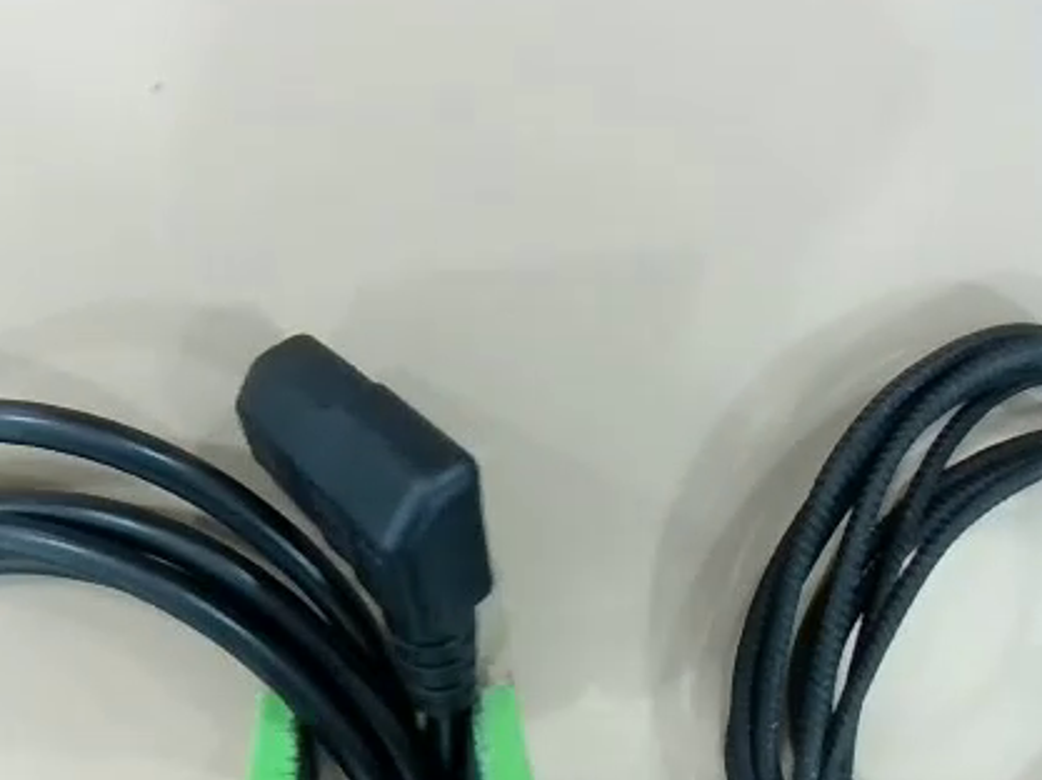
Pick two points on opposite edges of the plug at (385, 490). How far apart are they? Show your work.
Actual span ≈ 4.7 cm
Edge pixels: (287, 340), (476, 629)
Span in the image = √((476 - 287)² + (629 - 340)²) = 345 px
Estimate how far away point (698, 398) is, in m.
0.14
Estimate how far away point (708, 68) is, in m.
0.13
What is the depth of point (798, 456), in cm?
14.6
